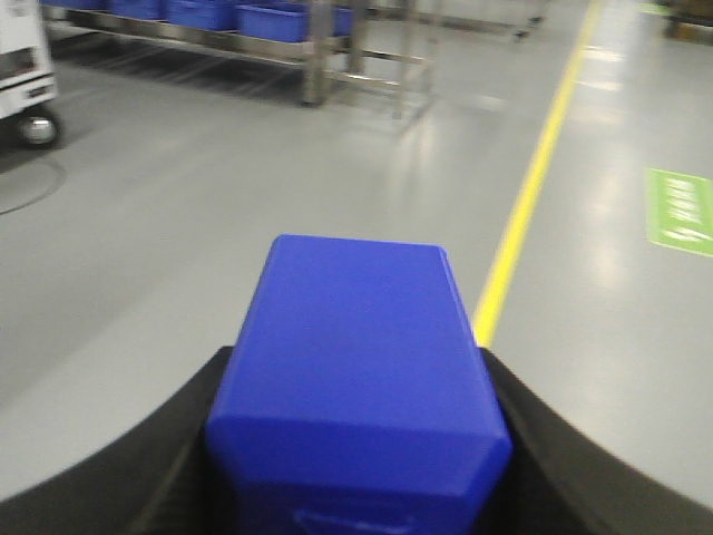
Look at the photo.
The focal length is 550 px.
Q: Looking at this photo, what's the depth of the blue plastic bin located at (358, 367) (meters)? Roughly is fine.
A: 0.1 meters
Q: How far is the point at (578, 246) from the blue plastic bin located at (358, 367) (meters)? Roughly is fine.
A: 2.1 meters
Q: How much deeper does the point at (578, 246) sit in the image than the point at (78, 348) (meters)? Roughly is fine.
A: 0.6 meters
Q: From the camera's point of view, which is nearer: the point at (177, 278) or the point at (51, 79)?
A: the point at (177, 278)
